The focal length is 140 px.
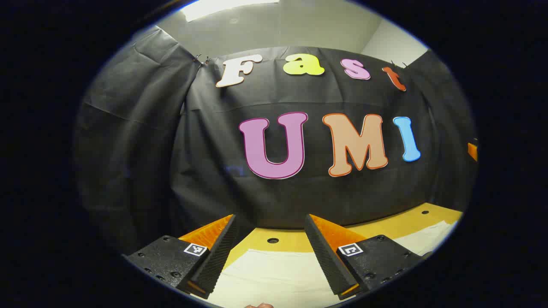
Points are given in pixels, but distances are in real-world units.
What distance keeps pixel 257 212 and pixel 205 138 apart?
43.1 centimetres

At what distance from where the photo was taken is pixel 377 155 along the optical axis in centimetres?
46.2

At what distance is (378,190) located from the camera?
1.508ft

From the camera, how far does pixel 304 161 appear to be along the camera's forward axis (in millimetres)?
495

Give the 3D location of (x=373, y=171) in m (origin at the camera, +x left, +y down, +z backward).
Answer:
(-0.426, 0.068, -0.467)

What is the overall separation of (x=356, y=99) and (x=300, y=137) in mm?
342

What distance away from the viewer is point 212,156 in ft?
1.81

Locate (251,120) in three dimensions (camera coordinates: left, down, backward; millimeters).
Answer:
(84, -165, -518)

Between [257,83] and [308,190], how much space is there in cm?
57.1

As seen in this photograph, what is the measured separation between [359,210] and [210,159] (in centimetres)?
70.3

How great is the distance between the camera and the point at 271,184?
0.51 meters

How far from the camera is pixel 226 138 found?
54.3cm

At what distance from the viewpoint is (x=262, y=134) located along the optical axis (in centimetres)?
51.5

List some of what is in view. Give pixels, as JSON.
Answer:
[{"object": "yellow wooden table", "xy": [295, 240]}]

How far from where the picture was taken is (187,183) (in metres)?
0.56
